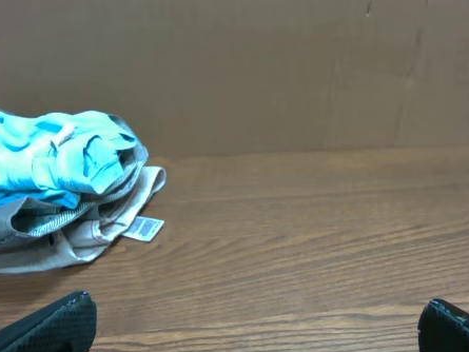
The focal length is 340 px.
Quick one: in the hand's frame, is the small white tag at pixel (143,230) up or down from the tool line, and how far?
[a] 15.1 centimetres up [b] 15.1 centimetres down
[b]
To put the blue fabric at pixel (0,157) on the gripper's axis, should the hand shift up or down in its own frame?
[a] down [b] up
[a]
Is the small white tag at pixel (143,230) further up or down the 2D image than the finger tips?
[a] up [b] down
[a]
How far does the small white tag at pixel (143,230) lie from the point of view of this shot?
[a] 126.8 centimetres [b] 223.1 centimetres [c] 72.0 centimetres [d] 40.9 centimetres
[d]
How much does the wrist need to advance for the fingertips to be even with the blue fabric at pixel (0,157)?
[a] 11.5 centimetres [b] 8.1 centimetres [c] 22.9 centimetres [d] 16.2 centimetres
[c]
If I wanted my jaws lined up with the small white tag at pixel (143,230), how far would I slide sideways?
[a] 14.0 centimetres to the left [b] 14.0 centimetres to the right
[a]
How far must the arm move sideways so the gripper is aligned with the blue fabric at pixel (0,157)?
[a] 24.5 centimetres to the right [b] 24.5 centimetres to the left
[b]
